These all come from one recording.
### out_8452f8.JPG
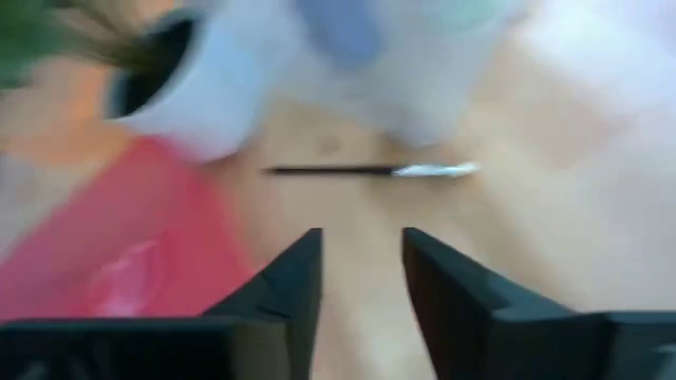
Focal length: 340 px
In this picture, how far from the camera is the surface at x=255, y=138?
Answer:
approximately 27.5 centimetres
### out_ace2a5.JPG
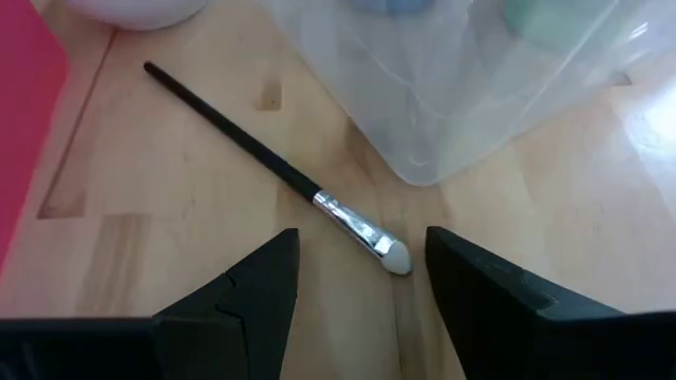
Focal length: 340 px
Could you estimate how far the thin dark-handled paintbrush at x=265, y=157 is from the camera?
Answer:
approximately 13.0 centimetres
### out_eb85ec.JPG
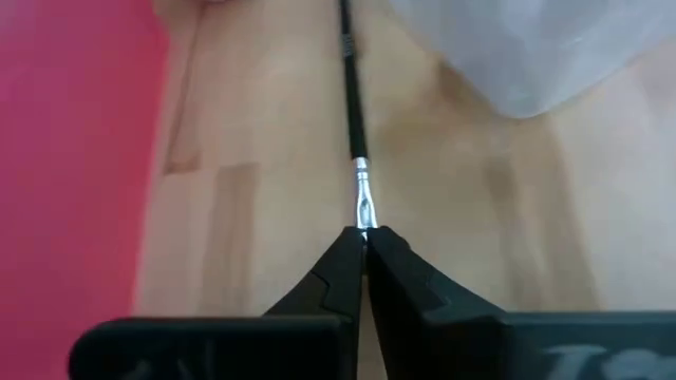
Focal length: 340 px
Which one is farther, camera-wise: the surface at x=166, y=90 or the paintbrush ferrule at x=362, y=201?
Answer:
the surface at x=166, y=90
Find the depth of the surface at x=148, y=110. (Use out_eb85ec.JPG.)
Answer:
approximately 14.2 centimetres
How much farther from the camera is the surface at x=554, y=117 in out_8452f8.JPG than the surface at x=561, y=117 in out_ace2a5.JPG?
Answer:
5.1 centimetres
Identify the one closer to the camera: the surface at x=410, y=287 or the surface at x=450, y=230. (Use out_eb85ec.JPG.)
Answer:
the surface at x=410, y=287
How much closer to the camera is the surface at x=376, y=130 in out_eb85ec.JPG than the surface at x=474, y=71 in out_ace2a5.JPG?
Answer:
3.0 centimetres
